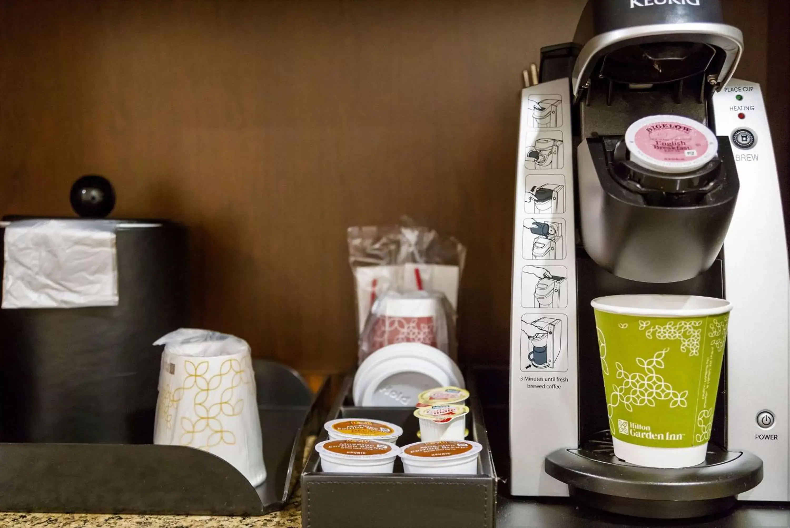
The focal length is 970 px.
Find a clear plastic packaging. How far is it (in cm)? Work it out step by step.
Location: (403, 263)
Edges: (352, 266), (464, 258)
Size in pixels = √((464 - 352)² + (266 - 258)²) = 112 px
Real size ≈ 9.3 cm
Depth = focal length · real size / size in pixels = 970 · 9.3 / 112 = 80.5 cm
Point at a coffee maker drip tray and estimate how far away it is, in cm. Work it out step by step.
Location: (654, 482)
Edges: (547, 473), (755, 485)
Size in pixels = √((755 - 547)² + (485 - 473)²) = 208 px
Real size ≈ 11.7 cm
Depth = focal length · real size / size in pixels = 970 · 11.7 / 208 = 54.6 cm
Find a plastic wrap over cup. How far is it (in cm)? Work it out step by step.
Location: (209, 399)
Edges: (179, 330), (253, 484)
Size in pixels = √((253 - 179)² + (484 - 330)²) = 171 px
Real size ≈ 10.9 cm
Depth = focal length · real size / size in pixels = 970 · 10.9 / 171 = 61.8 cm
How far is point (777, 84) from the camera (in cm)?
75.1
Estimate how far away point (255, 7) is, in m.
0.81
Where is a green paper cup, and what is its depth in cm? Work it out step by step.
Location: (660, 374)
Edges: (660, 295), (662, 467)
Size in pixels = √((662 - 660)² + (467 - 295)²) = 172 px
Real size ≈ 9.7 cm
Depth = focal length · real size / size in pixels = 970 · 9.7 / 172 = 54.7 cm
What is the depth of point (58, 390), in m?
0.64
